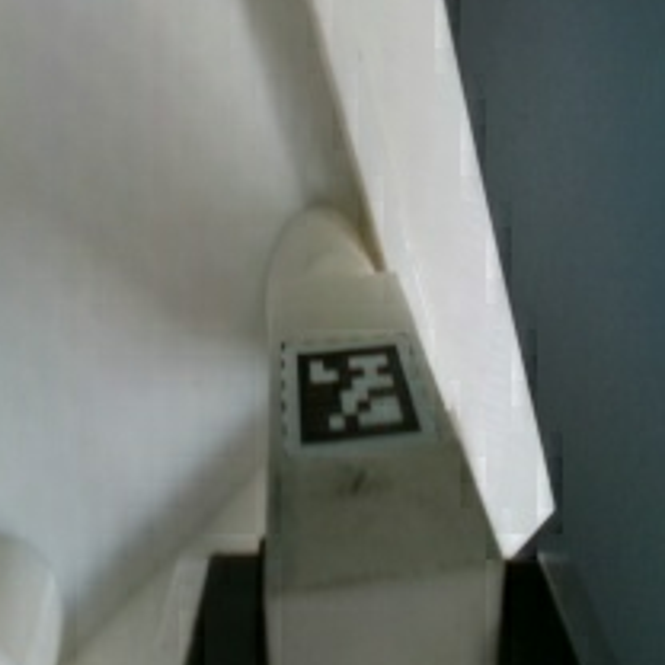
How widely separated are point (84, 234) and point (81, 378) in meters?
0.025

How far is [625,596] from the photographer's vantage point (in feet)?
0.697

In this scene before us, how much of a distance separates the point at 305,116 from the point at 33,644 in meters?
0.116

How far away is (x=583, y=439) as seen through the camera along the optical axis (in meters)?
0.191

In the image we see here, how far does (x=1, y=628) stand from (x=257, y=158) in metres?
0.102

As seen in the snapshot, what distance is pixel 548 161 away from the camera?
0.536ft

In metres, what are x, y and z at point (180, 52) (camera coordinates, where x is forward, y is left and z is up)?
(0.136, 0.041, 0.042)

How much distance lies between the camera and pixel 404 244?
0.130 meters

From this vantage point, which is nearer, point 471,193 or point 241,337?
point 471,193

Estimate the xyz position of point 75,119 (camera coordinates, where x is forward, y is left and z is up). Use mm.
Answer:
(136, 69, 32)

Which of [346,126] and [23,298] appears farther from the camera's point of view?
[23,298]

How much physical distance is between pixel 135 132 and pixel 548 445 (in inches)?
6.03

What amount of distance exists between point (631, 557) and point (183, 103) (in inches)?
7.81

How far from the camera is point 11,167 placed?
5.34 inches

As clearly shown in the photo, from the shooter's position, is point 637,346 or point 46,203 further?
point 637,346

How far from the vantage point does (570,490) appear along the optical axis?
0.195 m

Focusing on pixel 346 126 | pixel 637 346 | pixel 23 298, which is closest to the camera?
pixel 346 126

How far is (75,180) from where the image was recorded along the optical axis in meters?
0.139

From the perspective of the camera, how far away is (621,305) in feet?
0.591

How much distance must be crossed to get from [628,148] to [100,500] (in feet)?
0.600

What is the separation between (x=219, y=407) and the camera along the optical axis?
16.1 cm

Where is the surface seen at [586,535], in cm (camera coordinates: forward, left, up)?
(20.1, -10.1, -4.5)

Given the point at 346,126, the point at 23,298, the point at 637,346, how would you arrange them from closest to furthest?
the point at 346,126 → the point at 23,298 → the point at 637,346
